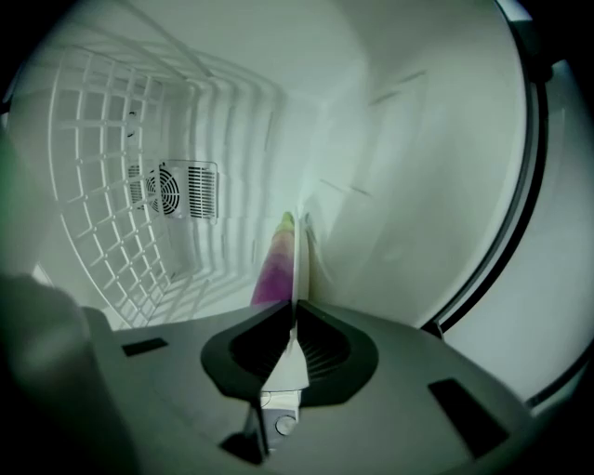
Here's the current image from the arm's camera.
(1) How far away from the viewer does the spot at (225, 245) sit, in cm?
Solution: approximately 25.6 cm
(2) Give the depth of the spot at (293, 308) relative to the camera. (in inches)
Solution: approximately 4.0 in
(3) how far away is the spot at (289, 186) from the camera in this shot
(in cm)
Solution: approximately 21.0 cm
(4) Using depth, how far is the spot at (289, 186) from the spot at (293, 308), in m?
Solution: approximately 0.173 m
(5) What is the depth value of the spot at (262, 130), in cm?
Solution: approximately 16.6 cm
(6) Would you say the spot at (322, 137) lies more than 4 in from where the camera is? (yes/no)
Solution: yes
